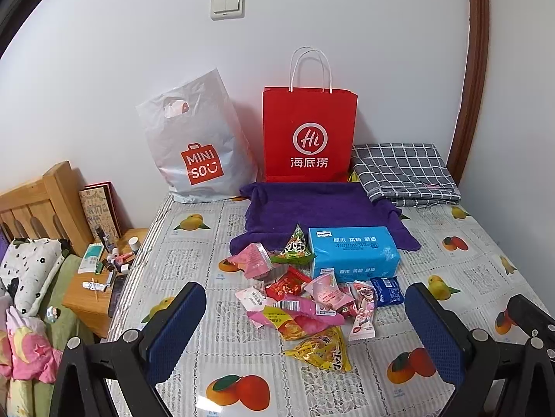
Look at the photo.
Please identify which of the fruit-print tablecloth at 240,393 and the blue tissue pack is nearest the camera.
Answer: The fruit-print tablecloth.
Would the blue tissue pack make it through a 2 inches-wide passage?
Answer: No.
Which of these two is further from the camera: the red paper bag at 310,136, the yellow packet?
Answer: The red paper bag.
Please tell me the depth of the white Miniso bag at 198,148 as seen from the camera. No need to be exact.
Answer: Approximately 20 inches.
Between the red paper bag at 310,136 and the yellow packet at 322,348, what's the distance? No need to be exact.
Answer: Approximately 18 inches.
